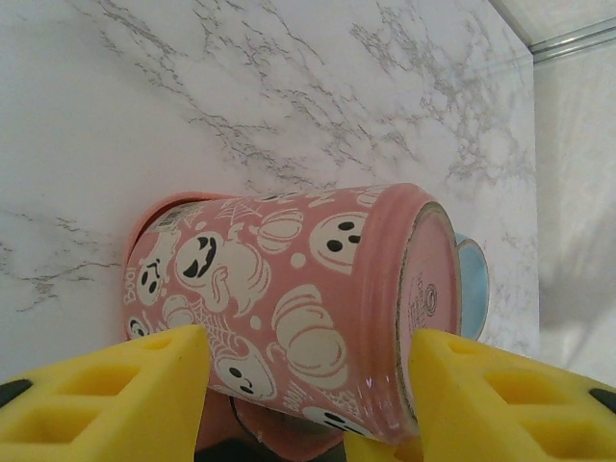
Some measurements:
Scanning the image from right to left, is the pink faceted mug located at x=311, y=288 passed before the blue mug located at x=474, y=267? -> no
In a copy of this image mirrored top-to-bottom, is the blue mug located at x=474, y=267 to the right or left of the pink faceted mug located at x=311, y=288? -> right
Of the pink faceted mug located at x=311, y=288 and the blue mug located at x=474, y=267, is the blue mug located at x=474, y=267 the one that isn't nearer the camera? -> yes
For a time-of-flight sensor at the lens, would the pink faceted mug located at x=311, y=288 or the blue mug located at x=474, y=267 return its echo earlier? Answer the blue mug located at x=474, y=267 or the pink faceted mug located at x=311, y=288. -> the pink faceted mug
